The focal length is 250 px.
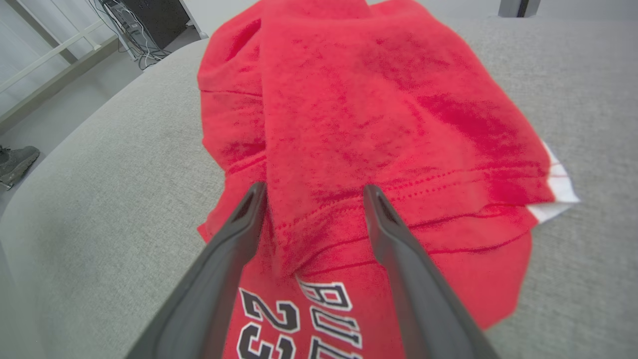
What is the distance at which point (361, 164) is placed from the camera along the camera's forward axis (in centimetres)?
10.2

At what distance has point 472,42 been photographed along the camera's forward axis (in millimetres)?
221

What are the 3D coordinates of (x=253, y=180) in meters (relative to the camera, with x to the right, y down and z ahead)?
(-0.029, 0.002, 0.110)

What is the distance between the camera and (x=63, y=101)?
1.748m

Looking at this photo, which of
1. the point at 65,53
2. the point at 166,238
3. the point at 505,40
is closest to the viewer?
the point at 166,238

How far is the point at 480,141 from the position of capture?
0.352 ft

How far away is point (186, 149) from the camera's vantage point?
233mm

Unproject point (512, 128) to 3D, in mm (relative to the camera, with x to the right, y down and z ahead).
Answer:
(84, -21, 103)

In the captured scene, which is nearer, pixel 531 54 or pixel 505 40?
pixel 531 54

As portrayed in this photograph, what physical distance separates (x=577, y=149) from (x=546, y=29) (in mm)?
165

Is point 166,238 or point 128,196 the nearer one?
point 166,238

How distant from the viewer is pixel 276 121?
0.095 metres

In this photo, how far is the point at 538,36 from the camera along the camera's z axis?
0.676 feet

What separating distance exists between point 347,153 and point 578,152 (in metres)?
0.133

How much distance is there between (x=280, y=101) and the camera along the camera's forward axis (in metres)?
0.096

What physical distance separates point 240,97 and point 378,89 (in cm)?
6.2

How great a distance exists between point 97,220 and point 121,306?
105 mm

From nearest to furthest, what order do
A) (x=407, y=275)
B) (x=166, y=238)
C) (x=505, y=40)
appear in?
(x=407, y=275)
(x=166, y=238)
(x=505, y=40)

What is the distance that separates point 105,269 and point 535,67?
0.365 m

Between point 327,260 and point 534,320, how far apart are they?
0.087 metres

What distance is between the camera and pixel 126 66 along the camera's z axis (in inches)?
76.24

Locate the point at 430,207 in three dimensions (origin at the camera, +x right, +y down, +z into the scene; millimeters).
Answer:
(46, 13, 99)

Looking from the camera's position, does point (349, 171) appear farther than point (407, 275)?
Yes
